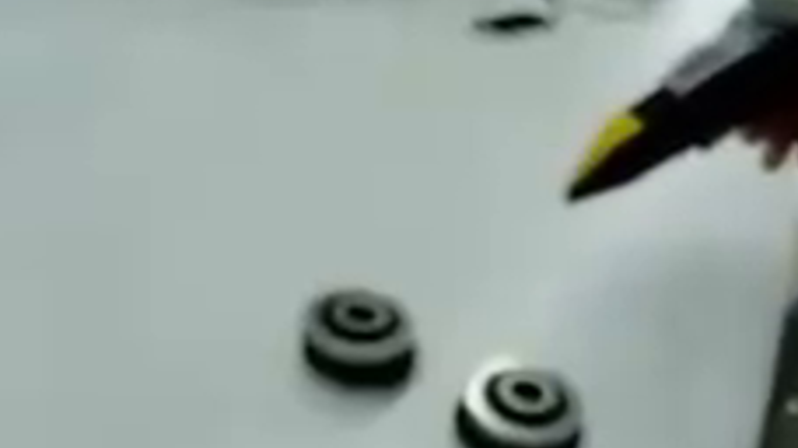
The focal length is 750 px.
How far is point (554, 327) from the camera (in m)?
0.31
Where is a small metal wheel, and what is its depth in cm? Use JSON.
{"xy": [355, 330], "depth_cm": 26.3}
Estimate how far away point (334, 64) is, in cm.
59.5
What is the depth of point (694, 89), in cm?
31.2
